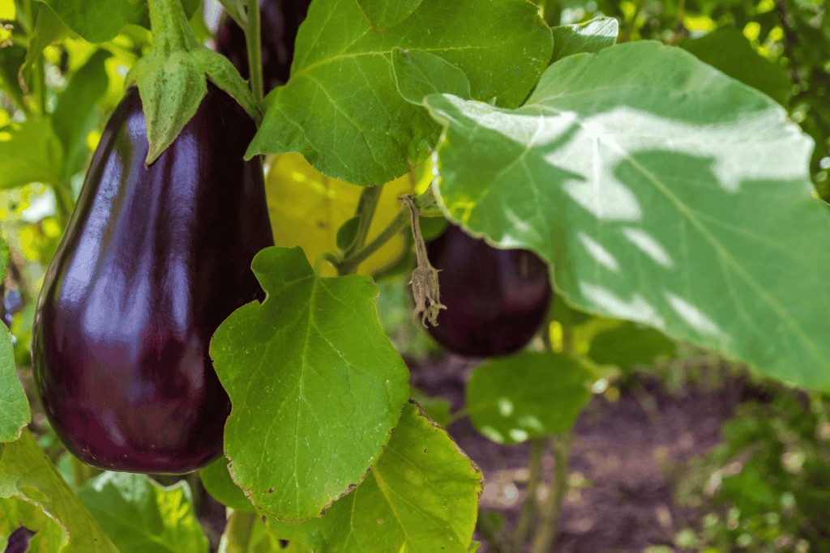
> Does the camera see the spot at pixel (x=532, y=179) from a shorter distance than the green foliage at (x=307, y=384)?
Yes
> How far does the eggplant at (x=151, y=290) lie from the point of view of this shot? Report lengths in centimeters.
Roughly 41.7 centimeters
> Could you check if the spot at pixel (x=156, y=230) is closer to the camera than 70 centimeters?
Yes
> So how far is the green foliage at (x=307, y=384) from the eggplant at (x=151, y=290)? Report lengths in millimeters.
Roughly 76 millimeters
